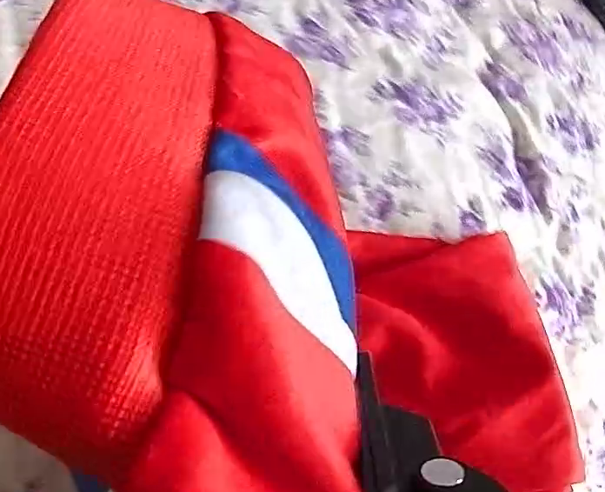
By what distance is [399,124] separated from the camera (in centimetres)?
32.4

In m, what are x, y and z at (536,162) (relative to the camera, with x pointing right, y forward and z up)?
(0.169, 0.356, 0.060)

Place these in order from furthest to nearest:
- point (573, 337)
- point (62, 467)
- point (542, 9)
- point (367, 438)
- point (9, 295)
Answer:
point (542, 9) → point (573, 337) → point (62, 467) → point (367, 438) → point (9, 295)

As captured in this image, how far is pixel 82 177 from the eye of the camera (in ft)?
0.220

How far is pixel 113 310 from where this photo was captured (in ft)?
0.208

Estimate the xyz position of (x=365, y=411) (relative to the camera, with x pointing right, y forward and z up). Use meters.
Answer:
(0.010, 0.086, -0.028)

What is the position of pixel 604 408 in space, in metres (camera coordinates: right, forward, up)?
(0.188, 0.285, -0.103)

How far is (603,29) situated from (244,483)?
2.048 ft

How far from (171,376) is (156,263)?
0.59 inches

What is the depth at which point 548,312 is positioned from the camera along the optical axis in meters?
0.300

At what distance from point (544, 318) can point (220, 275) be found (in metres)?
0.278

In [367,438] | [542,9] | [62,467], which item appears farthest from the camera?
[542,9]

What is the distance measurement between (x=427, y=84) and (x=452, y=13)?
0.108 meters

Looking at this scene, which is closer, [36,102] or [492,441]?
[36,102]

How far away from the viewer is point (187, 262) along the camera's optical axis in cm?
7.1

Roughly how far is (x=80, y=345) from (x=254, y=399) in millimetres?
23

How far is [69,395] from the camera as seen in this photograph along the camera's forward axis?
0.199 feet

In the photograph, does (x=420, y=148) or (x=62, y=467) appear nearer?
(x=62, y=467)

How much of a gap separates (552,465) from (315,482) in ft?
0.644

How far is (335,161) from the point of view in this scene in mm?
302

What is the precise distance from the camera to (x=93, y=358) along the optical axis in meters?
0.061

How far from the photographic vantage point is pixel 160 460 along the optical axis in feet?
0.201

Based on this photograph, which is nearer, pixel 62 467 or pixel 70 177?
pixel 70 177
